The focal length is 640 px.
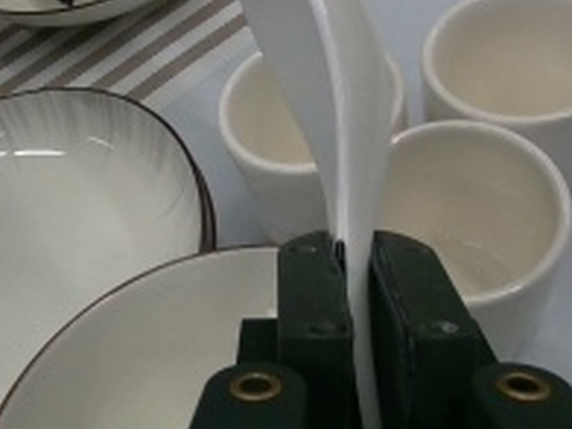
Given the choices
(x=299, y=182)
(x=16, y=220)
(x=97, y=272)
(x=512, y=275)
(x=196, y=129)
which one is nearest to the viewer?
(x=299, y=182)

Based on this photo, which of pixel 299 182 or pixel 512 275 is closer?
pixel 299 182

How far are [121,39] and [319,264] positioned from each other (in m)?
0.304

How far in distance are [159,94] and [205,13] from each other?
0.061 m

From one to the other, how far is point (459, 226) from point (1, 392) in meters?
0.185

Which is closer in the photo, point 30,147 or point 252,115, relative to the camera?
point 252,115

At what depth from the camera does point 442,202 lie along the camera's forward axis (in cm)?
21.7

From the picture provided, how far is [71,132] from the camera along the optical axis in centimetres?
29.3

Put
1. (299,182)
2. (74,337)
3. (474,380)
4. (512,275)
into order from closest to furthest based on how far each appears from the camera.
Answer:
(474,380) < (74,337) < (299,182) < (512,275)

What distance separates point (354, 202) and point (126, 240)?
179 millimetres

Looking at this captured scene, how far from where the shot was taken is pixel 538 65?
232 mm

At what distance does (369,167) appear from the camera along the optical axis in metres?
0.113

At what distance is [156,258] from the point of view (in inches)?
9.99

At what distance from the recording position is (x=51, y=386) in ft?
0.497

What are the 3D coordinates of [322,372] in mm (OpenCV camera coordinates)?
(4, 19, 75)

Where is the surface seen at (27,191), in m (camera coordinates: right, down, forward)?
(-0.119, -0.010, 0.296)

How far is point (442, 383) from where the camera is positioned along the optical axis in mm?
73

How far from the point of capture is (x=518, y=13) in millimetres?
223

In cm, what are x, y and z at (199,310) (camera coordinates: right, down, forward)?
(-2.3, 2.6, 17.0)

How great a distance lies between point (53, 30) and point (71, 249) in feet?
0.551

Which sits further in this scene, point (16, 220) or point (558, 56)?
point (16, 220)

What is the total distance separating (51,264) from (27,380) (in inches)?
5.29

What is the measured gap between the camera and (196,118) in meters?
0.315
